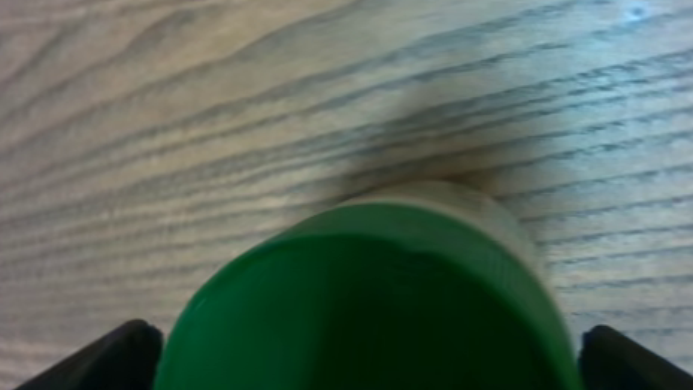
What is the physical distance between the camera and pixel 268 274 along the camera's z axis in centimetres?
8.1

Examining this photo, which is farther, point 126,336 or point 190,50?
point 190,50

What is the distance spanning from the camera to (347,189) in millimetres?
155

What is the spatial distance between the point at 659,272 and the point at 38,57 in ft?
0.732

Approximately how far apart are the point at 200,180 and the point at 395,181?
0.068 metres

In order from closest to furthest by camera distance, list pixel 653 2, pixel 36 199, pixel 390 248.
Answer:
pixel 390 248 < pixel 653 2 < pixel 36 199

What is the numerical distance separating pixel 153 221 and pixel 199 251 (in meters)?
0.021

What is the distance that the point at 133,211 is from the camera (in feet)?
0.591

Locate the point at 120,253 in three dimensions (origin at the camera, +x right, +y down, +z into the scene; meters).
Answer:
(-0.082, 0.021, 0.183)

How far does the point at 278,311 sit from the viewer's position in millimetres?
80

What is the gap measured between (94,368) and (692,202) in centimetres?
14.4

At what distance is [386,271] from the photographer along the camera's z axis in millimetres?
77

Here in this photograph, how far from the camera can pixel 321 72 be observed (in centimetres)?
15.4

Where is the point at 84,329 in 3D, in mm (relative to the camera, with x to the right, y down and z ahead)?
(-98, 50, 191)

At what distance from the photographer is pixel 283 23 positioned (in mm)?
156

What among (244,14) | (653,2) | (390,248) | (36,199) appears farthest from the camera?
(36,199)

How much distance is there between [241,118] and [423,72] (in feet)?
0.205

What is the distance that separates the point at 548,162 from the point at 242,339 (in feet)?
0.324

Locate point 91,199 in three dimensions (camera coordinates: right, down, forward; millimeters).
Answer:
(-93, 1, 185)

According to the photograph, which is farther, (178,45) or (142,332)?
(178,45)

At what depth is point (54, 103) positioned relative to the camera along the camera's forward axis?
0.186 meters

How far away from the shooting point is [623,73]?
128 millimetres

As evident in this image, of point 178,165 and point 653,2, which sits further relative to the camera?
point 178,165
